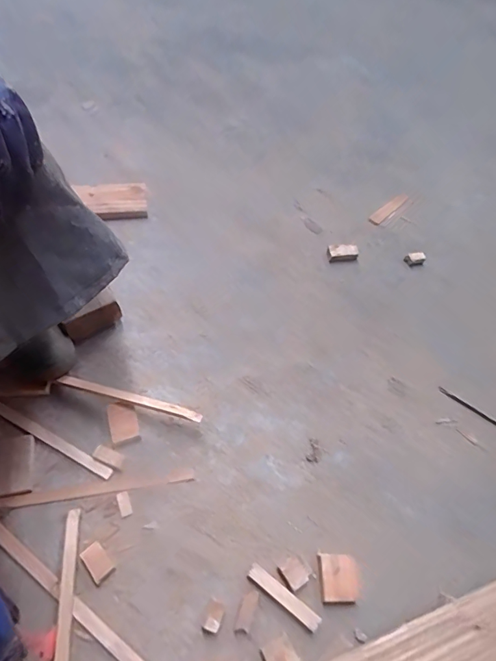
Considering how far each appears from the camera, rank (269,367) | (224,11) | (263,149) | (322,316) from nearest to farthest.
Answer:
(269,367) < (322,316) < (263,149) < (224,11)

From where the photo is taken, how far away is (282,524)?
632mm

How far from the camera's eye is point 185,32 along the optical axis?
4.959 feet

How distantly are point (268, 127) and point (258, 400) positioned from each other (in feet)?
2.674

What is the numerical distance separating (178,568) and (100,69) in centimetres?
135.6

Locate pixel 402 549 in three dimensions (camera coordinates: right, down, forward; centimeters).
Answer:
(22.4, 31.8, 62.2)

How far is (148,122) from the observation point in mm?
1189

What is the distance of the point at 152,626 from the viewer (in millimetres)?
553

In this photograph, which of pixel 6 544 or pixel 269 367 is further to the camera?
pixel 269 367

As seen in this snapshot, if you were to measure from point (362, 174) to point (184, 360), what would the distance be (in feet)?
2.224

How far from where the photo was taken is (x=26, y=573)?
0.574m

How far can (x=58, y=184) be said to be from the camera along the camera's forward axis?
43.8 centimetres

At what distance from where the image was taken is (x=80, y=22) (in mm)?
1445

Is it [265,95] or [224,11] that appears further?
[224,11]

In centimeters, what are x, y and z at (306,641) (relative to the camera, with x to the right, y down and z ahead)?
(7.7, 40.5, 55.8)

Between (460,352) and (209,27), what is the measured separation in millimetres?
1462

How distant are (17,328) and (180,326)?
13.88 inches

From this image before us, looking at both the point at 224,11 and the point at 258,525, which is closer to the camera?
the point at 258,525

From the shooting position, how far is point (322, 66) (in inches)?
54.17

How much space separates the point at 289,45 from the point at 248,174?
739mm

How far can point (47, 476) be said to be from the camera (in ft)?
2.131

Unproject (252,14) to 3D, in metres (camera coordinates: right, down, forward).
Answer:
(0.016, -1.186, 1.607)

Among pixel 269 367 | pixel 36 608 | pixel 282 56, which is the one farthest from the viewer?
pixel 282 56
